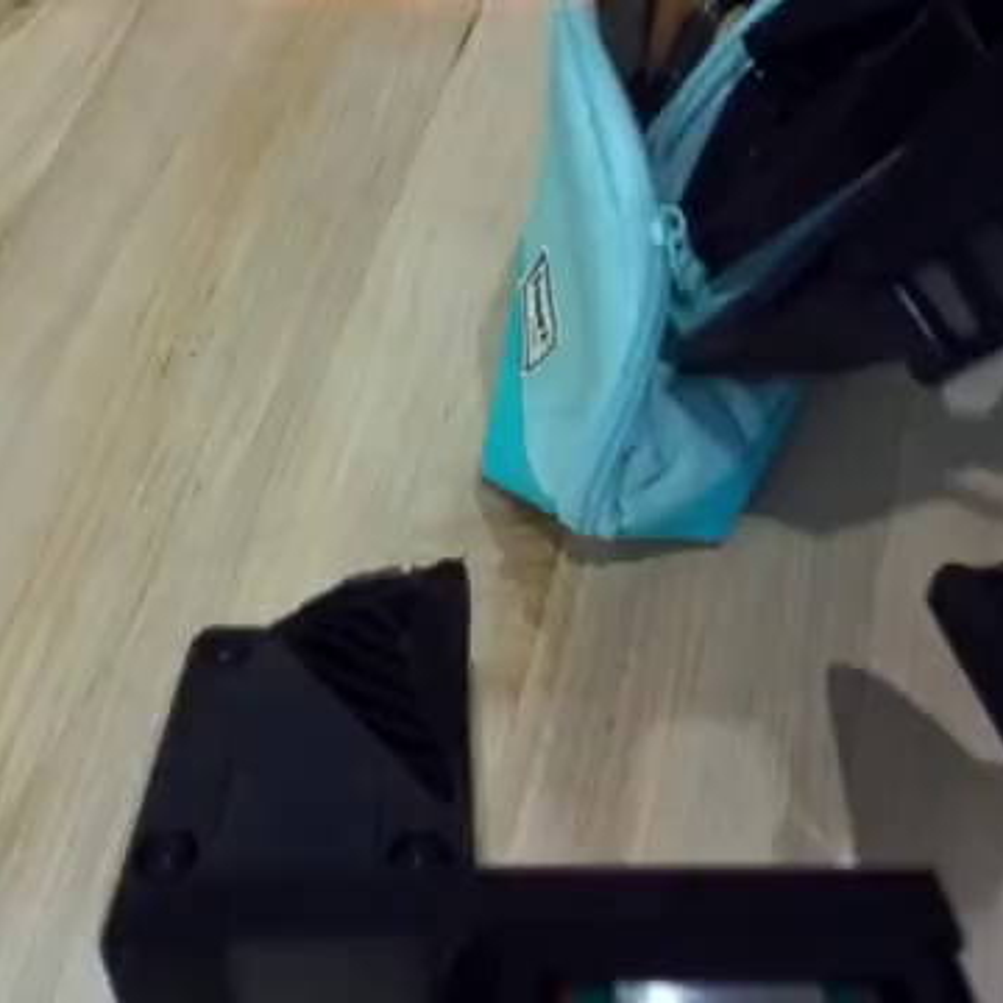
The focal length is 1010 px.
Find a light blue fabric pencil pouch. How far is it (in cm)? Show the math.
Location: (633, 444)
Endpoints: (623, 535), (695, 70)
Span in pixels = √((695 - 623)² + (535 - 70)²) = 471 px
True span ≈ 12.1 cm
Distance = focal length · true span / span in pixels = 1010 · 12.1 / 471 = 25.9 cm
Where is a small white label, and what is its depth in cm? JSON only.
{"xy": [541, 305], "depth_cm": 24.8}
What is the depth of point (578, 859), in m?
0.269
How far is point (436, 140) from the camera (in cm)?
37.4
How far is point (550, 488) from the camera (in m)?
0.268
